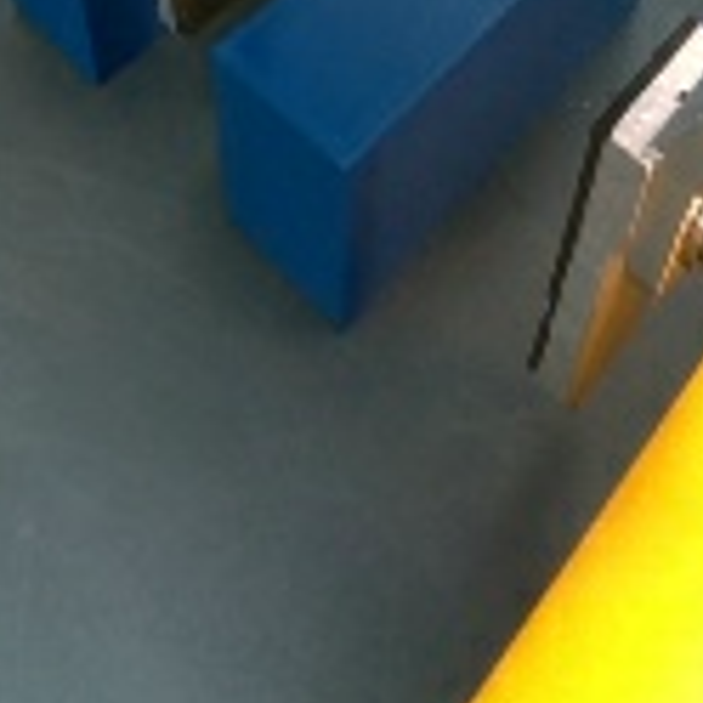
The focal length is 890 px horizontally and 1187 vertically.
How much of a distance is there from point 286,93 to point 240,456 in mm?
44

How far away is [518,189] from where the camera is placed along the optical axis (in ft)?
0.567

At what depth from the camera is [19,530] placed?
0.135m

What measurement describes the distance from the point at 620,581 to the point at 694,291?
0.263 feet

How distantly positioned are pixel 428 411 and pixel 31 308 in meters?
0.071

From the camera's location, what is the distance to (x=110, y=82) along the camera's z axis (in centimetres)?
18.2

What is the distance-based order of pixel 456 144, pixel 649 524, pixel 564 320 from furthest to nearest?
pixel 456 144
pixel 564 320
pixel 649 524

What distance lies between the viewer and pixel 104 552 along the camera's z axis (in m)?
0.134

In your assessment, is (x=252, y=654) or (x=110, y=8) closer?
(x=252, y=654)

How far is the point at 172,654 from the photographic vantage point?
5.02 inches

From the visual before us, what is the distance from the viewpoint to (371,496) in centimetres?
14.1

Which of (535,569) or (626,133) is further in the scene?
(535,569)

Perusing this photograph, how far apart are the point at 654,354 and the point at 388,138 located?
0.185ft

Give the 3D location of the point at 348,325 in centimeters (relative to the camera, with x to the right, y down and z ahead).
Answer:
(-0.1, -0.3, 15.6)

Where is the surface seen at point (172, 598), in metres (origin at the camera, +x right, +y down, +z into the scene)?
(-0.027, 0.027, 0.131)

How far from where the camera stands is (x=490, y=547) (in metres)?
0.138

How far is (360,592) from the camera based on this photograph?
0.438ft

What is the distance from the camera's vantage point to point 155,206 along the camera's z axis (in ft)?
0.548

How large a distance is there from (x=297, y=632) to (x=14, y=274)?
0.073 metres

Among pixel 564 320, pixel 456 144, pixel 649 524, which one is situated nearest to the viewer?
pixel 649 524

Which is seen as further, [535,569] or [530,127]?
[530,127]

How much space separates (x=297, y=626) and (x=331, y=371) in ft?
0.115

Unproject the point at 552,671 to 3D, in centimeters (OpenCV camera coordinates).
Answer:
(2.0, 2.4, 9.0)
